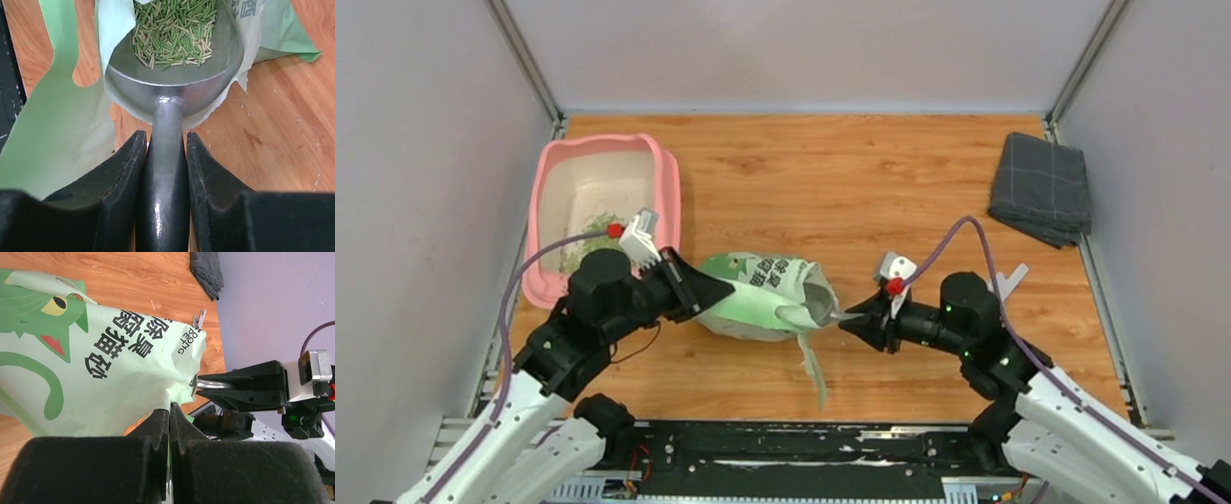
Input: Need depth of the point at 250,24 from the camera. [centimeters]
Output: The distance from the camera to the point at 250,24 comes out to 16.1 cm.
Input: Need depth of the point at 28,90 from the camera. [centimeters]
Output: The distance from the camera to the point at 28,90 comes out to 35.3 cm.
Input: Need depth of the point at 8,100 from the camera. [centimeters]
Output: The distance from the camera to the point at 8,100 comes out to 35.1 cm.
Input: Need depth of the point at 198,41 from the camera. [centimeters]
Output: The distance from the camera to the point at 198,41 comes out to 18.2 cm.
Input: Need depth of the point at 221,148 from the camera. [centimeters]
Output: The distance from the camera to the point at 221,148 comes out to 30.6 cm.
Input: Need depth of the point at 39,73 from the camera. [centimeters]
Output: The distance from the camera to the point at 39,73 comes out to 36.0 cm.
